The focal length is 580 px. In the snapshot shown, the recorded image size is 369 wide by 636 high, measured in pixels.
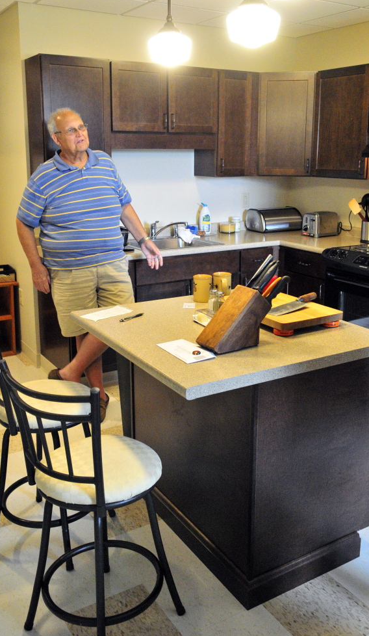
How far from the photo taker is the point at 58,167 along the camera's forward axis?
10.3 feet

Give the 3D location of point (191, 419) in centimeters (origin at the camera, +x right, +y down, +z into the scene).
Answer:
(3, 38, 215)

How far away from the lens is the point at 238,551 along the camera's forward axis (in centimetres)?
200

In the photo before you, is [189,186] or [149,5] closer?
[149,5]

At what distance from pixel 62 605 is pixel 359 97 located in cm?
352

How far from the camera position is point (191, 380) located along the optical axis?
1641mm

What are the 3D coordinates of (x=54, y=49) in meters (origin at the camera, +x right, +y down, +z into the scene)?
(-0.84, -1.73, 3.76)

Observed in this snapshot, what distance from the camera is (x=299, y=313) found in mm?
2113

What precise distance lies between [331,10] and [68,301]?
255 cm

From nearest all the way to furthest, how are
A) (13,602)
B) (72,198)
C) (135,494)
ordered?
(135,494), (13,602), (72,198)

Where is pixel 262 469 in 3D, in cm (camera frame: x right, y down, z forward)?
(25, 49, 190)

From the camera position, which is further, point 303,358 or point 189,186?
point 189,186

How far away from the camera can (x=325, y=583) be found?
209 centimetres

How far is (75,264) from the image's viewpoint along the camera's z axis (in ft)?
10.7

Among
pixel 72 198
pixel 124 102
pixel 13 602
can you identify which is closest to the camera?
pixel 13 602

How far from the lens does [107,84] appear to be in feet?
12.0

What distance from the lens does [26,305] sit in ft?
14.0

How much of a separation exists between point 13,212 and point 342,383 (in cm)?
298

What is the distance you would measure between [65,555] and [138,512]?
0.60 metres

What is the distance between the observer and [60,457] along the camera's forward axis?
5.89 ft

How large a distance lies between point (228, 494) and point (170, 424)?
0.40 m

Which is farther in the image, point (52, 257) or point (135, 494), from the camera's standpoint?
point (52, 257)

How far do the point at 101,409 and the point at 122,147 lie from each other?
1718 millimetres
